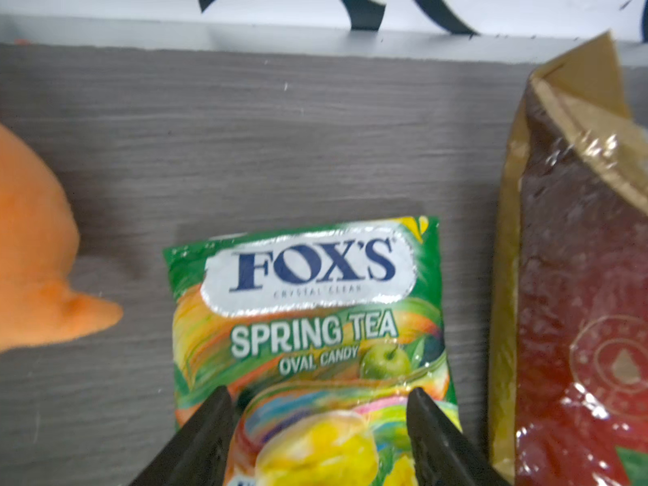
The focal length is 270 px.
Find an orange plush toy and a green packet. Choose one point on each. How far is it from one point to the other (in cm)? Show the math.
Orange plush toy: at (15, 304), depth ≈ 9.2 cm
Green packet: at (310, 318), depth ≈ 11.2 cm
Offset across the image ≈ 9.9 cm
Depth offset = 11.2 - 9.2 = 2.0 cm
Straight-line distance = √(offset across the image² + depth offset²) = √(9.9² + 2.0²) = 10.1 cm
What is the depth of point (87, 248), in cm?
13.2
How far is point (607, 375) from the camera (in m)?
0.102
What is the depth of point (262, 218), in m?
0.143
